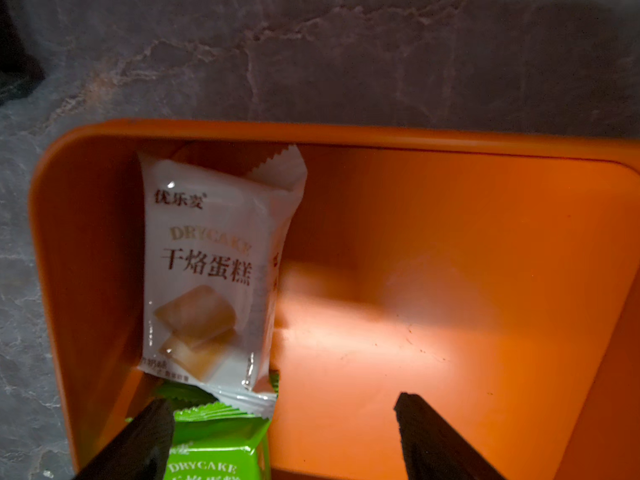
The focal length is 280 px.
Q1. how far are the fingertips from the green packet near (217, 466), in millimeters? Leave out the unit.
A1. 42

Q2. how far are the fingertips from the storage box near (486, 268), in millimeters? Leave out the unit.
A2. 91

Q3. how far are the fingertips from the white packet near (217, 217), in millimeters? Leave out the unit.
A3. 64

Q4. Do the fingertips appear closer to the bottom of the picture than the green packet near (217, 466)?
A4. no

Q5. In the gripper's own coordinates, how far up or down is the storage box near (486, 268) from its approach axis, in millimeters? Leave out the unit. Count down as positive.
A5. -32

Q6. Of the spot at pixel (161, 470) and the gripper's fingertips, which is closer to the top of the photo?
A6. the gripper's fingertips

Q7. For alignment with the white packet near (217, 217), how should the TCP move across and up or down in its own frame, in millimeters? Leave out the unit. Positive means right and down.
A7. -21, -57

